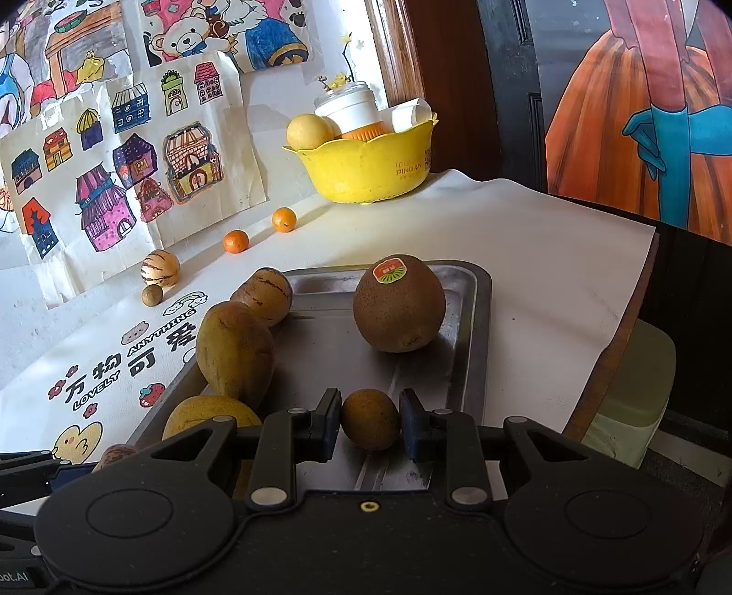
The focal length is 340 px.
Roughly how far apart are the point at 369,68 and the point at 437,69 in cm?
11.1

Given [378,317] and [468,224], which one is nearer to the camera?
[378,317]

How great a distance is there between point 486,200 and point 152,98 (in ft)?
1.52

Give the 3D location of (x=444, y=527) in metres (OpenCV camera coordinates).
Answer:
(0.013, 0.036, 0.049)

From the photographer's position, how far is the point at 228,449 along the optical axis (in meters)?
0.08

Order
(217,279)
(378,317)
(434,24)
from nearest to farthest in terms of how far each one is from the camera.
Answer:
(378,317), (217,279), (434,24)

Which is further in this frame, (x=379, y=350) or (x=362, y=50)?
(x=362, y=50)

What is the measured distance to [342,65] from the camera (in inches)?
17.82

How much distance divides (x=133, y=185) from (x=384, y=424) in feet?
1.44

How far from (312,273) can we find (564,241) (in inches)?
9.36

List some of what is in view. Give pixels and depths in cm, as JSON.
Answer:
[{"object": "tray", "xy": [476, 320], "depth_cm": 19.1}, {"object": "brown kiwi", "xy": [399, 304], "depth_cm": 17.9}, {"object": "yellow bowl", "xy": [370, 169], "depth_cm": 39.0}, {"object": "small brown ball", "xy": [151, 295], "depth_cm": 33.9}, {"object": "small brown fruit", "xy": [370, 419], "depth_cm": 13.0}]

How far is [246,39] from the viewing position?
360mm

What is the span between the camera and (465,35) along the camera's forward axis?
44.5cm

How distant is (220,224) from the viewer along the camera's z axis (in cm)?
46.2

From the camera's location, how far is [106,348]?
11.79 inches

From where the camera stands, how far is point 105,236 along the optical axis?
1.143 ft

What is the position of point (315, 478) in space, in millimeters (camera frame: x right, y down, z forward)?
(-26, 78, 149)

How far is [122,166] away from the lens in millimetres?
327
